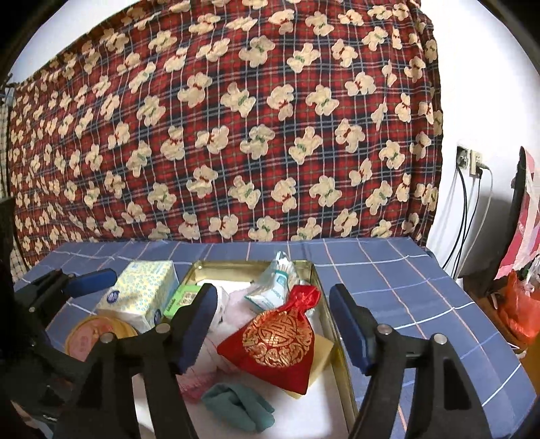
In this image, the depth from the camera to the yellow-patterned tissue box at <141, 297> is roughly 22.9 cm.
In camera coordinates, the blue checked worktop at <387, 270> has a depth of 37.8 cm.
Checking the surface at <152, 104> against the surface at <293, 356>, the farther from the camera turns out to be the surface at <152, 104>.
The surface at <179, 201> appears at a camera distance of 45.0 cm.
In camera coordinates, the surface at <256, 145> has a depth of 41.4 cm.
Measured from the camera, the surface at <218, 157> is 41.5 cm away.
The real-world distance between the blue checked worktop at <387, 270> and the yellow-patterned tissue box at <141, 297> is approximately 44.1 cm.
